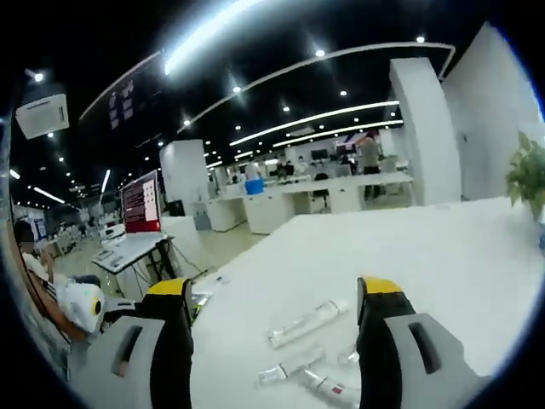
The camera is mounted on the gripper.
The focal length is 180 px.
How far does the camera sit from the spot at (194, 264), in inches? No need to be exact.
79 inches, roughly.
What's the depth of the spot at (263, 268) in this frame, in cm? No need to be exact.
That's 61 centimeters.
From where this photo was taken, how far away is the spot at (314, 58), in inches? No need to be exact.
It's roughly 78 inches from the lens.
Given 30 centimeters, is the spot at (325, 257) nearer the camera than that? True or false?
False.
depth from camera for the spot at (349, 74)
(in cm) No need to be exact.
I'd say 270 centimeters.
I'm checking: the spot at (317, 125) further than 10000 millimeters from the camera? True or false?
False.
